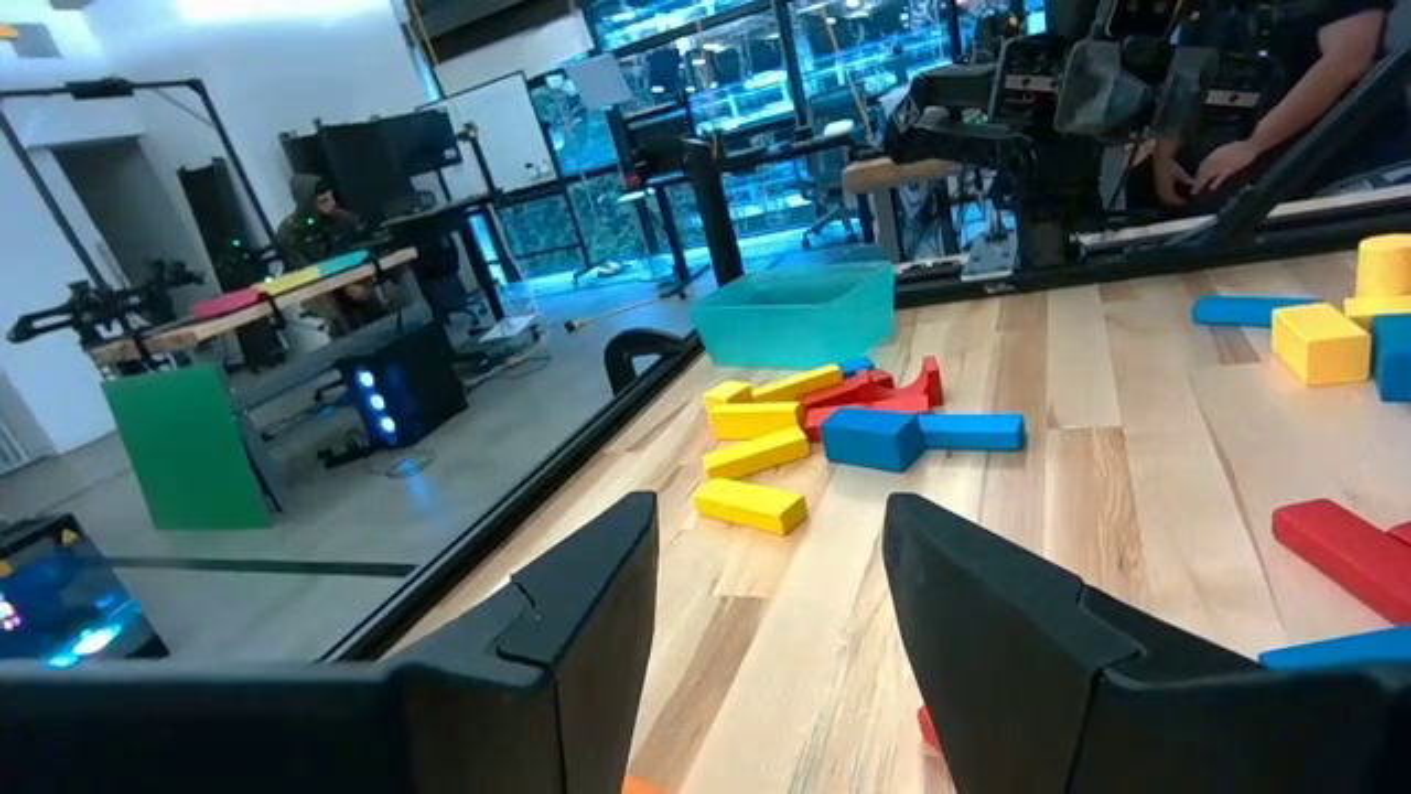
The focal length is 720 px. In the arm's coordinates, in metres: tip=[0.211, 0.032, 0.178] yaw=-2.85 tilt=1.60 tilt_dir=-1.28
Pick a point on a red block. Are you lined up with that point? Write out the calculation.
Red block: pixel (1350, 550)
Where the gripper would land, going straight down: below the image
Offset right in the image ≈ 0.221 m
Offset up in the image ≈ 0.157 m
Image right, in the arm's axes = (cos(yaw), sin(yaw)) = (cos(-2.85), sin(-2.85)) = (-0.958, -0.287)
Image up, in the arm's axes = (-sin(yaw), cos(yaw)) = (0.287, -0.958)
Move = offset right × image right + offset up × image up = 0.221 × (-0.958, -0.287) + 0.157 × (0.287, -0.958) = (-0.167, -0.214) m
Goal = tip + move = (0.211, 0.032) + (-0.167, -0.214) = (0.044, -0.182) m
Distance to move = √((-0.167)² + (-0.214)²) = 0.271 m
Lined up (within 0.02 m)? 0.271 ≥ 0.02, so no
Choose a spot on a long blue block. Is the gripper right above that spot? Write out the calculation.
Long blue block: pixel (953, 431)
Where the gripper would land, going straight down: below the image
Offset right in the image ≈ 0.117 m
Offset up in the image ≈ 0.340 m
Image right, in the arm's axes = (cos(yaw), sin(yaw)) = (cos(-2.85), sin(-2.85)) = (-0.958, -0.287)
Image up, in the arm's axes = (-sin(yaw), cos(yaw)) = (0.287, -0.958)
Move = offset right × image right + offset up × image up = 0.117 × (-0.958, -0.287) + 0.340 × (0.287, -0.958) = (-0.015, -0.359) m
Goal = tip + move = (0.211, 0.032) + (-0.015, -0.359) = (0.196, -0.327) m
Distance to move = √((-0.015)² + (-0.359)²) = 0.359 m
Lined up (within 0.02 m)? 0.359 ≥ 0.02, so no
